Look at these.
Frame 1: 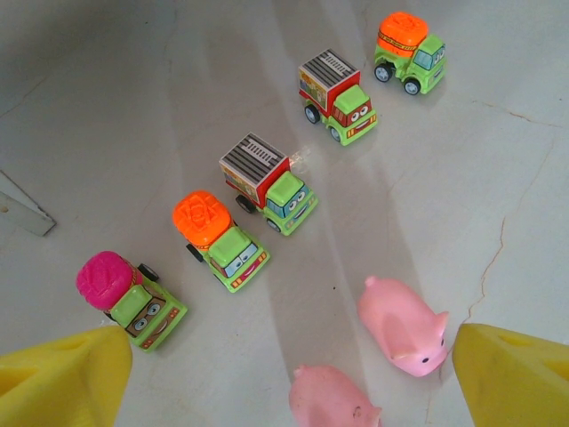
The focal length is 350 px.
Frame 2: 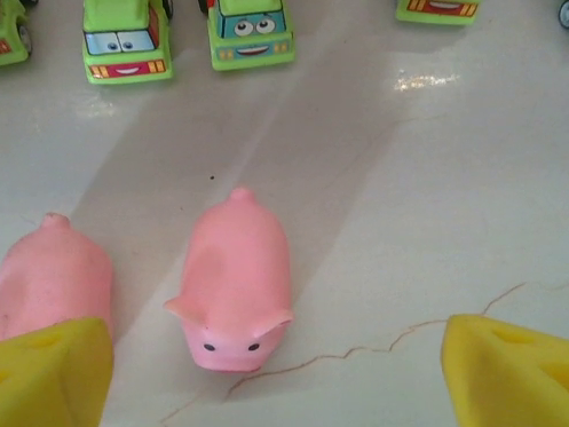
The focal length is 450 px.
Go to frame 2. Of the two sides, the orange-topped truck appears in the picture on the left.
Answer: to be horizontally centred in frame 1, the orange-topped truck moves left.
